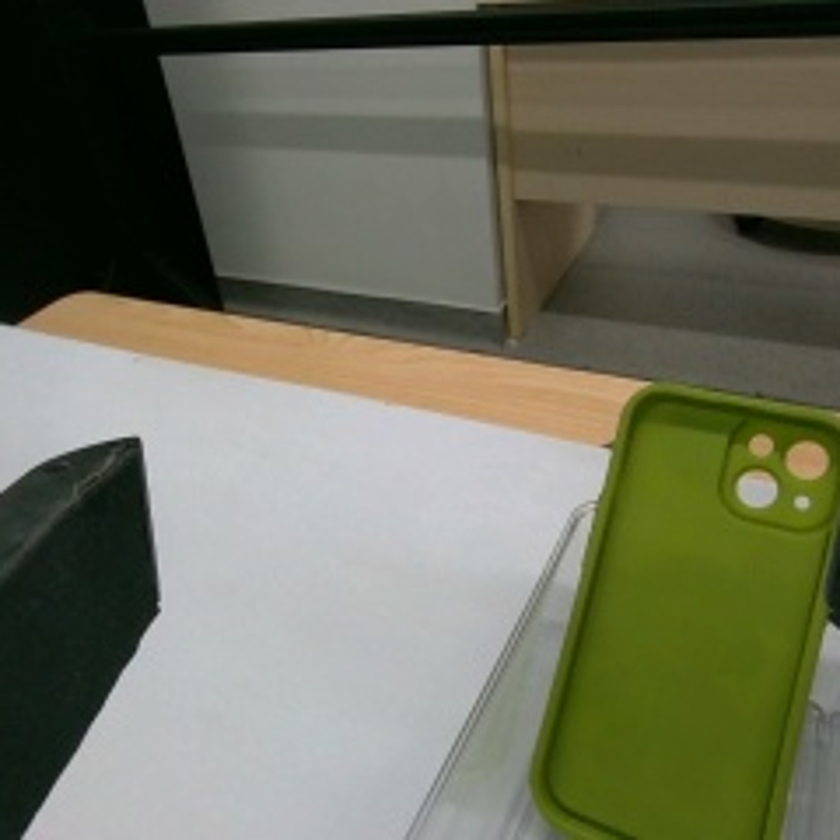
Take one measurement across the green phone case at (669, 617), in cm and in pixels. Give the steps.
Physical span ≈ 7.4 cm
Edges: (579, 598), (818, 651)
Apparent span = √((818 − 579)² + (651 − 598)²) = 245 px
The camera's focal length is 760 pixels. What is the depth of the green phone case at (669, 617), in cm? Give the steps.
Distance from the camera = focal length × physical span ÷ apparent span = 760 × 7.4 ÷ 245 = 23.0 cm
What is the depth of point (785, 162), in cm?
124.4
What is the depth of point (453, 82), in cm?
139.3
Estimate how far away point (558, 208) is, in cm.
177.2
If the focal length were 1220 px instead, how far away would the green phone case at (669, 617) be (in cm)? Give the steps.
Distance from the camera = focal length × physical span ÷ apparent span = 1220 × 7.4 ÷ 245 = 36.8 cm
